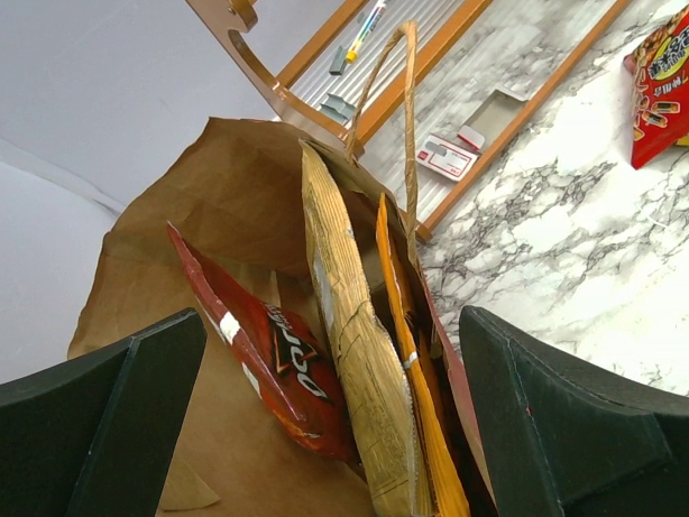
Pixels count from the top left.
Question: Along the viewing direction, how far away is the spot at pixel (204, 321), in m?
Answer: 0.375

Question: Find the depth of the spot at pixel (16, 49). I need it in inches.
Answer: 18.7

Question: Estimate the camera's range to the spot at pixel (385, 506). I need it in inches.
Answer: 10.0

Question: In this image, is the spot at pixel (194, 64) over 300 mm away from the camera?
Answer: Yes.

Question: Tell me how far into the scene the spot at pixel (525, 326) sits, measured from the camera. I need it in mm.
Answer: 422

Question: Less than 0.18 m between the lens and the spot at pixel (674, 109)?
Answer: No.

